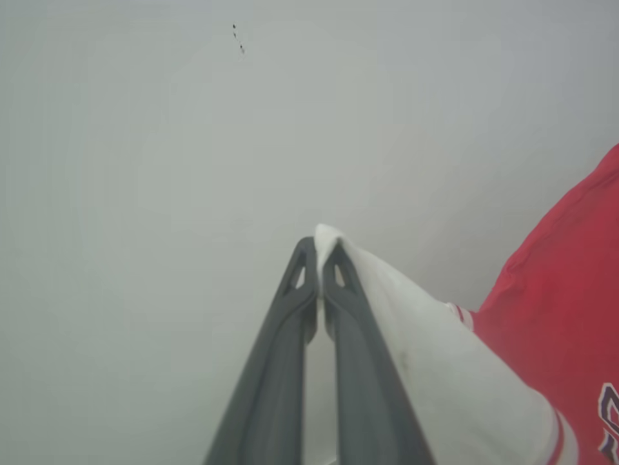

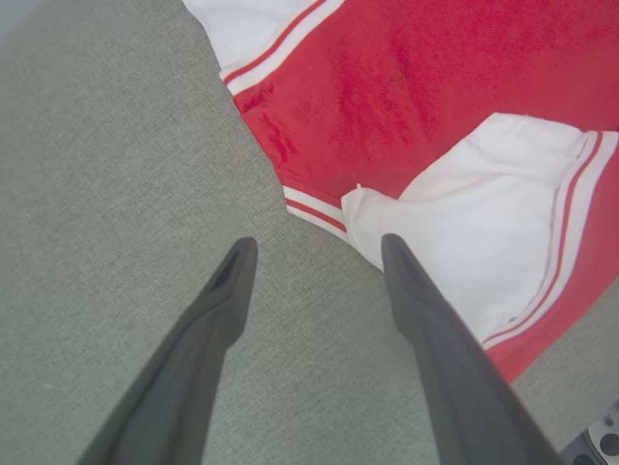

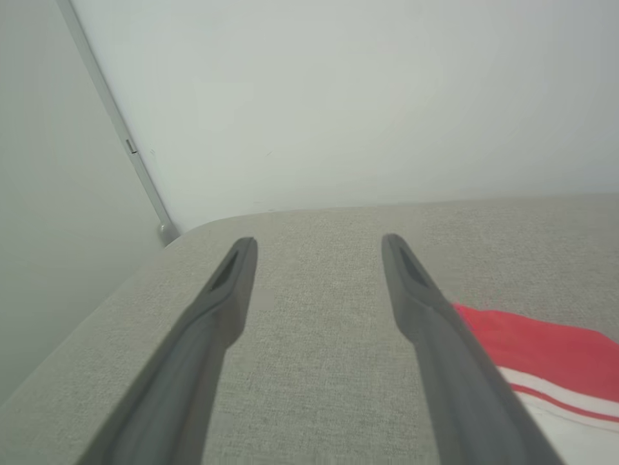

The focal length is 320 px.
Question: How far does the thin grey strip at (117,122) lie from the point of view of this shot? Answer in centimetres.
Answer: approx. 74.2cm

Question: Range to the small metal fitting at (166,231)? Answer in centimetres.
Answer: approx. 88.5cm

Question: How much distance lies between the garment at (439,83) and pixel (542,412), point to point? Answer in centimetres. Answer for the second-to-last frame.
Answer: approx. 20.8cm

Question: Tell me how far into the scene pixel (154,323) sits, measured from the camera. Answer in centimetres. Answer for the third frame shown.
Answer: approx. 33.6cm

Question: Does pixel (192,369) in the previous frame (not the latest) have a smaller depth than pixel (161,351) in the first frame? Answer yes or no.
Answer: yes

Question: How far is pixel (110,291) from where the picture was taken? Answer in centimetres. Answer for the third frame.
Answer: approx. 73.4cm

